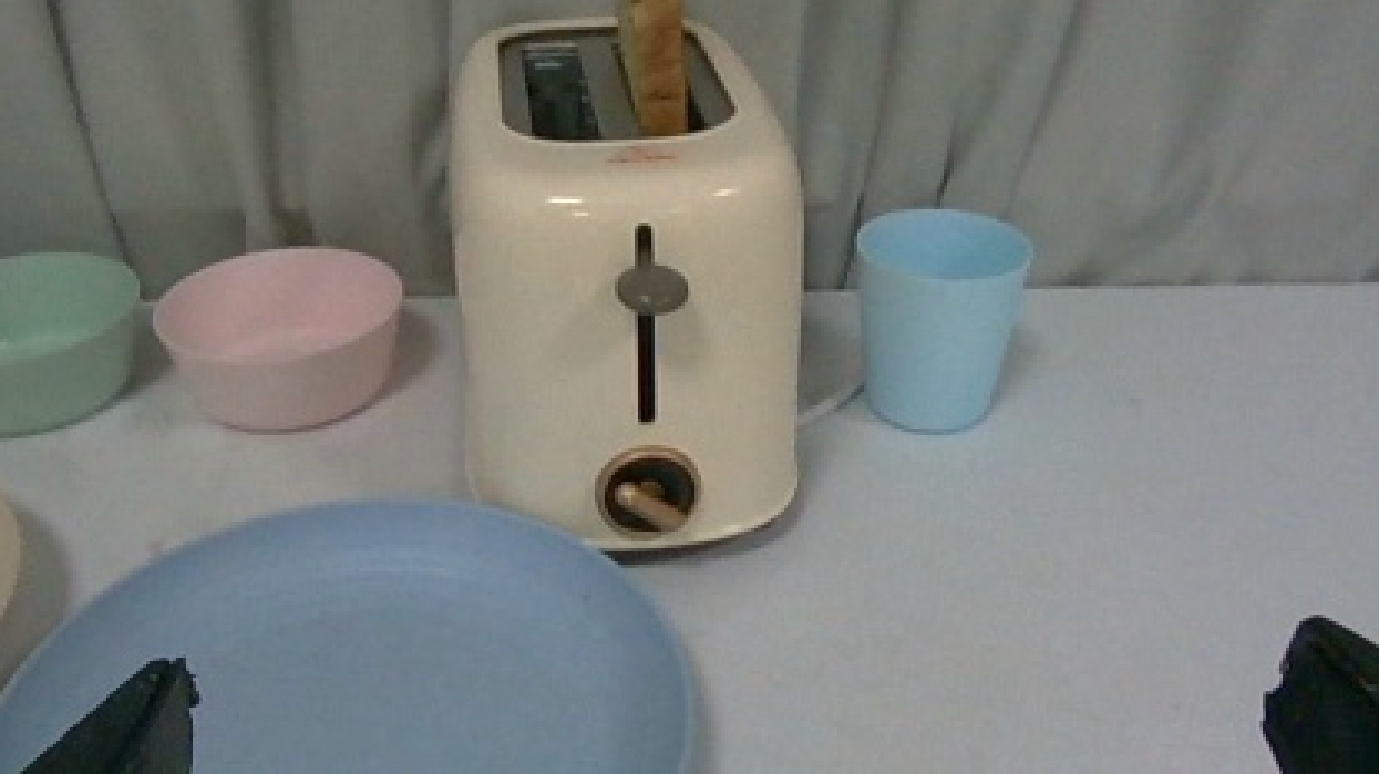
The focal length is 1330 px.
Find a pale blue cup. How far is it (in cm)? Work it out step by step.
Location: (938, 363)
Opposite edges: (945, 210), (945, 430)
Apparent size = 430 − 210 = 220 px
Physical size ≈ 10.2 cm
Distance = focal length × physical size ÷ apparent size = 1330 × 10.2 ÷ 220 = 61.7 cm
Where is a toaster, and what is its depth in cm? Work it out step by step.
Location: (626, 264)
Opposite edges: (458, 292), (800, 273)
Apparent size = √((800 − 458)² + (292 − 273)²) = 343 px
Physical size ≈ 12.5 cm
Distance = focal length × physical size ÷ apparent size = 1330 × 12.5 ÷ 343 = 48.5 cm
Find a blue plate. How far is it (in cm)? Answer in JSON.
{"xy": [450, 705], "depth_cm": 45.5}
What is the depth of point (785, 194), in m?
0.470
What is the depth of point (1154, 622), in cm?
49.2
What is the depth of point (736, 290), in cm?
46.8
